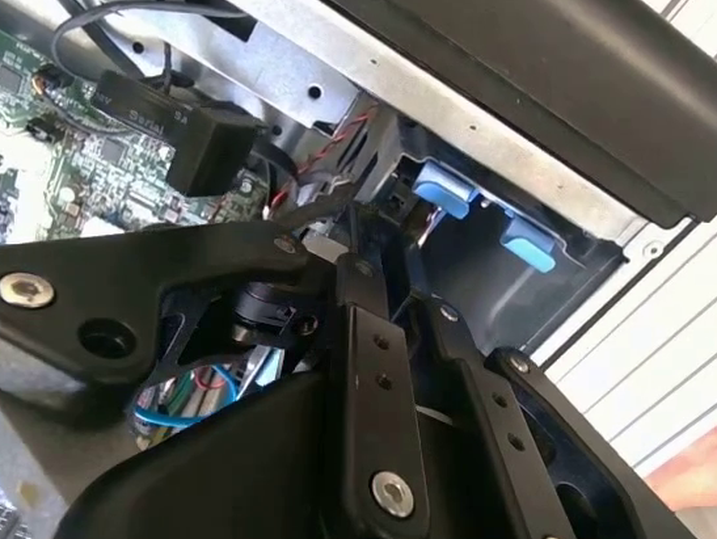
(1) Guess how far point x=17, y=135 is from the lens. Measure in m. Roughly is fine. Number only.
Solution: 0.28
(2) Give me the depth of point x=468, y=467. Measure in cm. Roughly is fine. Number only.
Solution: 9
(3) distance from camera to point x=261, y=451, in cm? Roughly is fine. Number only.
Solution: 7
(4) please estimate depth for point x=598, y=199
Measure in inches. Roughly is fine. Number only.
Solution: 5
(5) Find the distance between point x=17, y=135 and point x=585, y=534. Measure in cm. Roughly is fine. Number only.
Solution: 32
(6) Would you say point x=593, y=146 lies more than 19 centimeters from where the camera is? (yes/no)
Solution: No.
